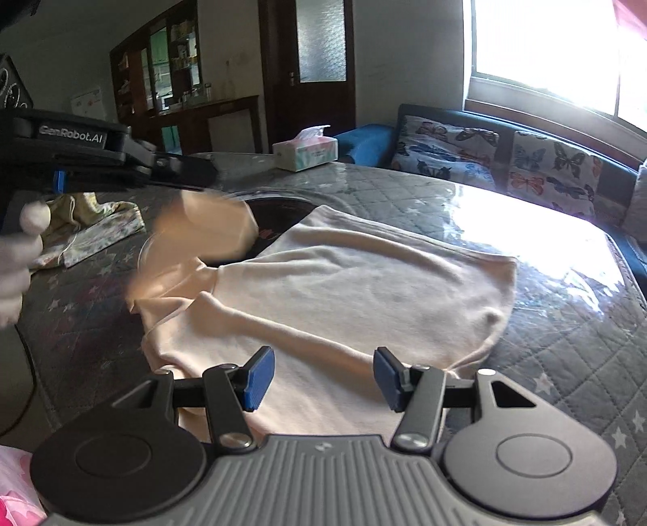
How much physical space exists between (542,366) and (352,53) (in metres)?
2.269

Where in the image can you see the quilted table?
[567, 343]

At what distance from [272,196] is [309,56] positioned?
8.207 ft

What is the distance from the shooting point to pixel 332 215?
41.8 cm

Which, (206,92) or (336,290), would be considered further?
(206,92)

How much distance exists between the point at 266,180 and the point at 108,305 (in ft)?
1.305

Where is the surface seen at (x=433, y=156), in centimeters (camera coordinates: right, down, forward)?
(62.0, -70.8, 152.5)

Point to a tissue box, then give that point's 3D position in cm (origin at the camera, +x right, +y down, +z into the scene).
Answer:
(305, 147), at (-4.1, -27.9, 58.3)

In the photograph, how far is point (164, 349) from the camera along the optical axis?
21.8cm

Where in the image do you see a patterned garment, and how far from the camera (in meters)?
(93, 234), 0.442 meters

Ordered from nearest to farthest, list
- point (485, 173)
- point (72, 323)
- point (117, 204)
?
point (72, 323), point (117, 204), point (485, 173)

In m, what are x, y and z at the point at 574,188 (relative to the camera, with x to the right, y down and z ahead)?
(1.435, -0.531, 1.215)

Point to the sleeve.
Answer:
(203, 230)

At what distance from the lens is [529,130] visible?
1.376 metres

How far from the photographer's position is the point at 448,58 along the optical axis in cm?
142.7

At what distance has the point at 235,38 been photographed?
6.494 feet

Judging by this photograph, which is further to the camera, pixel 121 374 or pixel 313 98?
pixel 313 98

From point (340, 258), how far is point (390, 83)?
1.973m

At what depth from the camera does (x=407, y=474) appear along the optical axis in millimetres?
44

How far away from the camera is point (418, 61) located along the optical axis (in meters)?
1.533

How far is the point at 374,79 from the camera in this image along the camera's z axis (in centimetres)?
174.9
